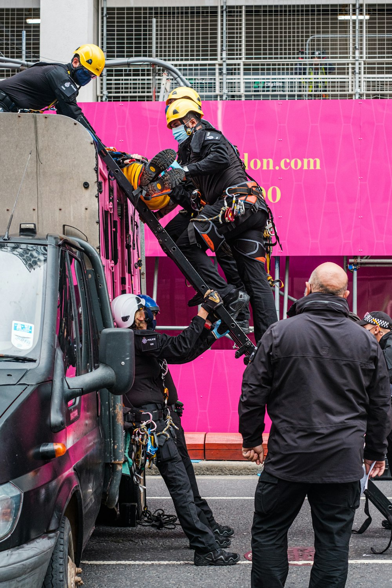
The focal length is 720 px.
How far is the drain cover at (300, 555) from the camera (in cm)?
559.4
